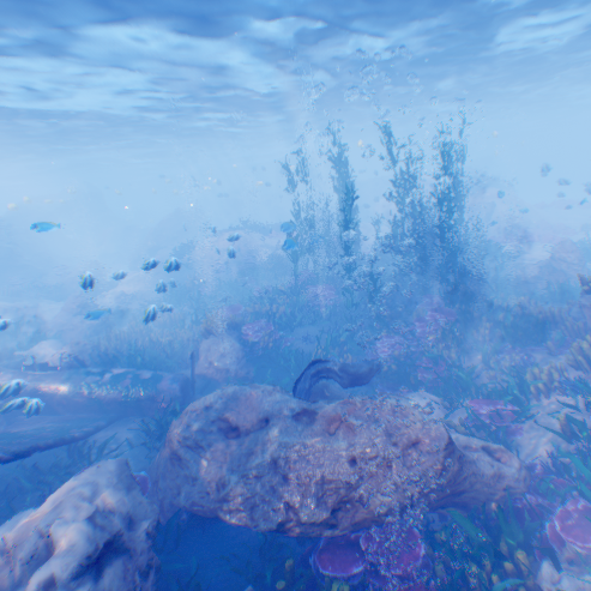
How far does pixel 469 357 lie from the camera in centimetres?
1209

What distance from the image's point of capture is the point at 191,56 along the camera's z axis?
681 inches

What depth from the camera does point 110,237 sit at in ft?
150

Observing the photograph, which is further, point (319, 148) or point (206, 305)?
point (319, 148)

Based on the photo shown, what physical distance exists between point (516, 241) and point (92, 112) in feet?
99.7

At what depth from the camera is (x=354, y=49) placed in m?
18.6

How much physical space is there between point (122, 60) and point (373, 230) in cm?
2521

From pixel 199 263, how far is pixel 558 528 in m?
24.4

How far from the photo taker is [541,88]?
34.0 metres

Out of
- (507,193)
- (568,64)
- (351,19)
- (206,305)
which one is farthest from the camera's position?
(507,193)

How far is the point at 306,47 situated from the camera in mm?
17602

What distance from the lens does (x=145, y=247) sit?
37.3 metres

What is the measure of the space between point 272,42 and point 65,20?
812 cm

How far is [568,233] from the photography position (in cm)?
2913

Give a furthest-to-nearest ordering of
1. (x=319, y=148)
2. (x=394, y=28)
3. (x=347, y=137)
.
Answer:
(x=319, y=148) → (x=347, y=137) → (x=394, y=28)

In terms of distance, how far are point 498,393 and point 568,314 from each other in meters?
5.14

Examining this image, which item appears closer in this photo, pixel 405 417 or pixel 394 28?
pixel 405 417

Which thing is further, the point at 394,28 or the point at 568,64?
the point at 568,64

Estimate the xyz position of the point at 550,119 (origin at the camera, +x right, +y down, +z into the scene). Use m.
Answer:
(43.97, -30.35, 61.86)

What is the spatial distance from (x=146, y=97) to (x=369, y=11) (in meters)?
14.9

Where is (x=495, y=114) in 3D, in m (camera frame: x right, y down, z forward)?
(26.73, -24.17, 48.19)

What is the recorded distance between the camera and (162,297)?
2382 cm

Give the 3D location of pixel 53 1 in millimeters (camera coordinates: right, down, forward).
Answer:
(-7573, -9236, 11629)
